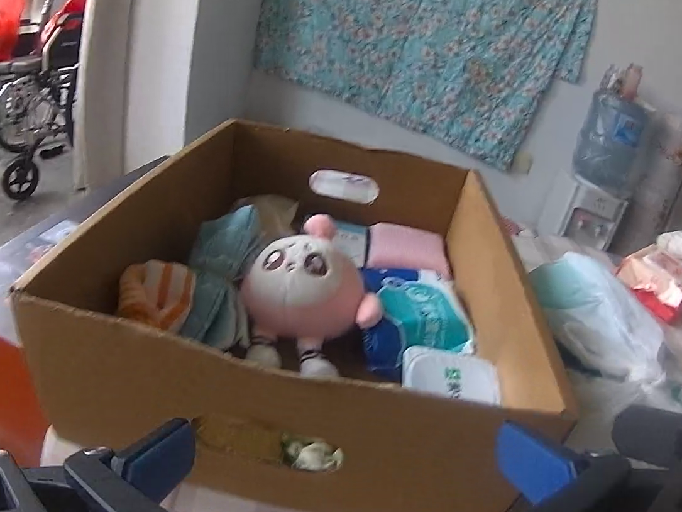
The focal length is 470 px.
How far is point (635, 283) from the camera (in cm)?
57.5
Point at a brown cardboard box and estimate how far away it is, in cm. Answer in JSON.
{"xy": [109, 377], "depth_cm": 21.1}
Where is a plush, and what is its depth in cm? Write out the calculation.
Location: (302, 291)
Endpoints: (251, 338), (360, 275)
Size in the image = sqrt((360 - 251)^2 + (338 - 275)^2) = 126 px
Real size ≈ 9.3 cm
Distance from the camera = focal length * real size / size in the image = 470 * 9.3 / 126 = 34.7 cm
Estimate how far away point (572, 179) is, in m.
1.688
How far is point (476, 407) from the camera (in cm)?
19.5
